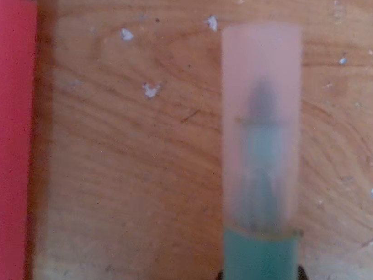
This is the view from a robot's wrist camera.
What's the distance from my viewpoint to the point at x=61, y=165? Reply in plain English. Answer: 10.5 cm or so.
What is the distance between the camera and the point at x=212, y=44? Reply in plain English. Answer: Somewhere near 9.7 cm.
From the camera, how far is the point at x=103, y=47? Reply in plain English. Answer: Estimated at 10.1 cm.
